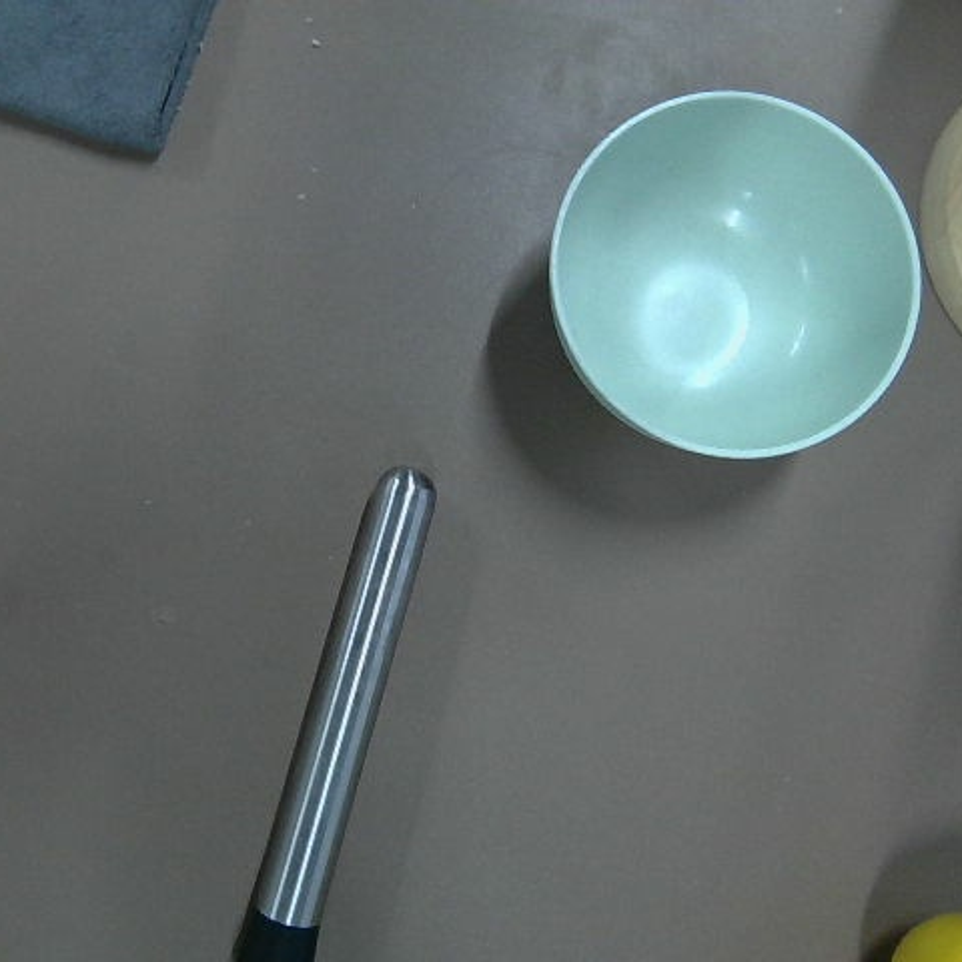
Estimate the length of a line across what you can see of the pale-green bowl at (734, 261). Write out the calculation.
Physical span ≈ 13.2 cm
Opposite edges: (551, 248), (919, 301)
Span in the image = √((919 - 551)² + (301 - 248)²) = 372 px
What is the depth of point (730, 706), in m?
0.37
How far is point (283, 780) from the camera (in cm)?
36.0
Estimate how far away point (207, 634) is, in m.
0.36
